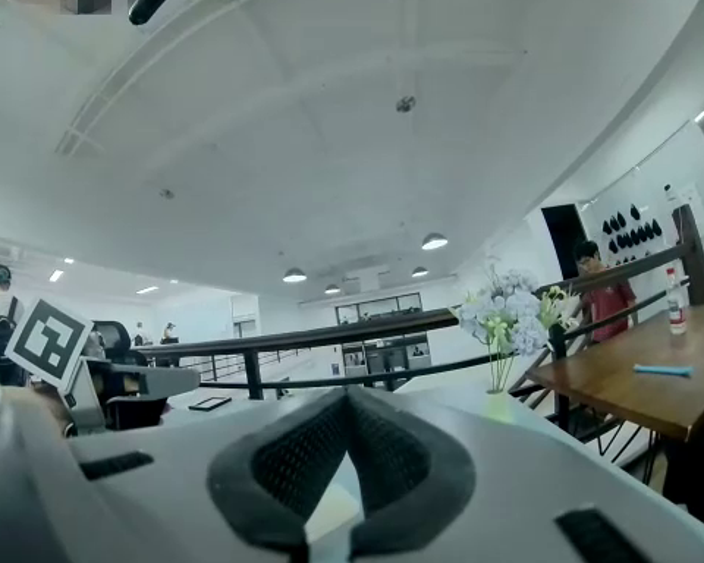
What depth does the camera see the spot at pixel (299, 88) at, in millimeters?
It's about 1904 millimeters away.
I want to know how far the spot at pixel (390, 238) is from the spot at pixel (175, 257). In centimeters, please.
I get 465.4 centimeters.
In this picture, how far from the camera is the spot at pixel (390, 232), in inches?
Estimated at 199.7 inches.
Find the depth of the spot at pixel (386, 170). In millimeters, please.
I'd estimate 3313 millimeters.
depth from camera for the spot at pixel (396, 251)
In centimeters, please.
Maybe 603.4 centimeters.
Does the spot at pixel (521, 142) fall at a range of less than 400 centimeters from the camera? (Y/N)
Y
